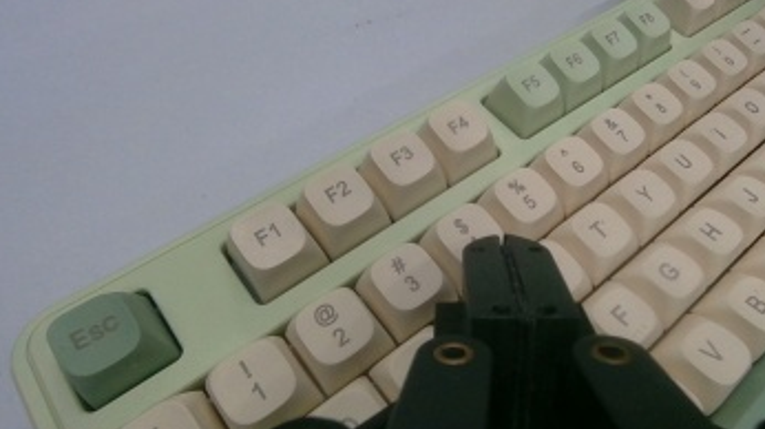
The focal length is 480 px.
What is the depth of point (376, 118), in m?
0.18
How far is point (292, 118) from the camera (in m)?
0.18
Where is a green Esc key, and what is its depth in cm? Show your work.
Position in the image: (113, 343)
Edges: (85, 302), (136, 383)
Size in the image = sqrt((136 - 85)^2 + (383 - 302)^2) = 96 px
Actual size ≈ 1.9 cm
Depth = focal length * actual size / size in the image = 480 * 1.9 / 96 = 9.5 cm
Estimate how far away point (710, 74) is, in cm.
15.9
